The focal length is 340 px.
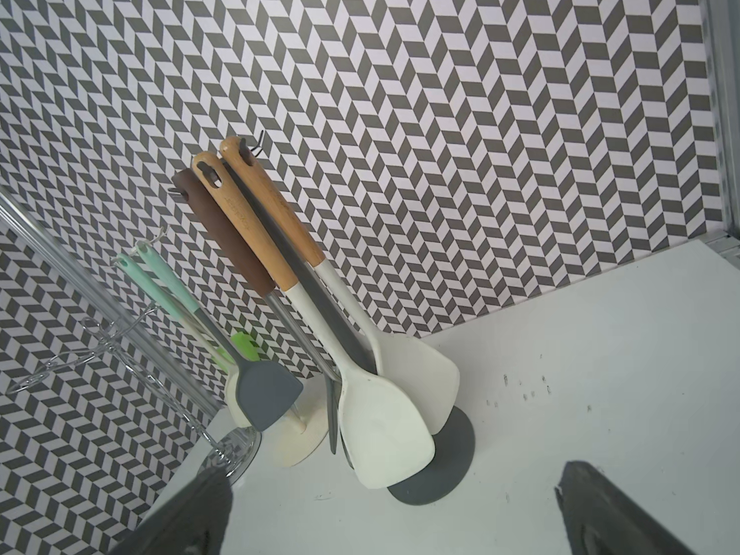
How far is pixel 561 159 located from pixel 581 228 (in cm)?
10.7

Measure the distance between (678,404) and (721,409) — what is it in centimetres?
2.9

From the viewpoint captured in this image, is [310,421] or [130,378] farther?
[130,378]

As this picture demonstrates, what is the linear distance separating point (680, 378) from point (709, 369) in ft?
0.08

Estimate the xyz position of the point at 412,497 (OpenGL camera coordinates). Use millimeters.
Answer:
(50, -245, -398)

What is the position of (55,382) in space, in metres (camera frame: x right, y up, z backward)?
(-0.648, -0.202, -0.681)

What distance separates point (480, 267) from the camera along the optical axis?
573 millimetres

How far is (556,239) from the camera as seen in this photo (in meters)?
0.52

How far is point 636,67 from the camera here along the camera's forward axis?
1.334ft

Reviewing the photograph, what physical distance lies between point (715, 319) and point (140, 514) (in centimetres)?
106.6

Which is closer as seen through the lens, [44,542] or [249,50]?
[249,50]

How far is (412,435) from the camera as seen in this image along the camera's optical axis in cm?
34.4

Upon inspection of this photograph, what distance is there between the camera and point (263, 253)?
29.1 cm

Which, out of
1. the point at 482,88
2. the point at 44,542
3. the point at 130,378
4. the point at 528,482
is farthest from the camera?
the point at 130,378

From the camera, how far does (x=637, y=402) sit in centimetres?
34.9

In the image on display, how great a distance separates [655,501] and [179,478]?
0.86 m

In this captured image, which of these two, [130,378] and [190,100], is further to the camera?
[130,378]

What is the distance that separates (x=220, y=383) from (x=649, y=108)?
3.225 ft

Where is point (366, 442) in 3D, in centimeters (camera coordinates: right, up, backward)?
(-0.3, -16.1, -34.9)

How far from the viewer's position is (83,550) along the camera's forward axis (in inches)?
25.07

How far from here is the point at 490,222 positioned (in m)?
0.53

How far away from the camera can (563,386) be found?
1.338 ft

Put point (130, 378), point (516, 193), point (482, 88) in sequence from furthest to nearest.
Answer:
point (130, 378)
point (516, 193)
point (482, 88)
